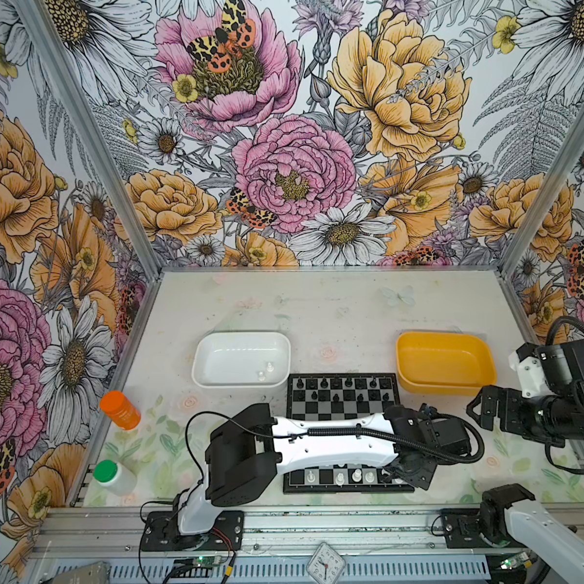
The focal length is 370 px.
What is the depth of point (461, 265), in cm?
130.5
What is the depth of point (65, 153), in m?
0.850
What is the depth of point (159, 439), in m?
0.877
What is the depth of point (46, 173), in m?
0.785
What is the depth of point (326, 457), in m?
0.486
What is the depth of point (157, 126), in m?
0.925
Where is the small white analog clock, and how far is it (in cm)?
(325, 565), 69.7 cm
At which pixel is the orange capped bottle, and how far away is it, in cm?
(115, 405), 81.8 cm
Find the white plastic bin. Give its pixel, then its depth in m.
(222, 359), 1.021 m
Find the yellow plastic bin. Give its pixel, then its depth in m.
(461, 363), 0.996 m
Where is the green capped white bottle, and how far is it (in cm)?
(115, 477), 73.8 cm
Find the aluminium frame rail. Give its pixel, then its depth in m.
(176, 530), 0.618 m
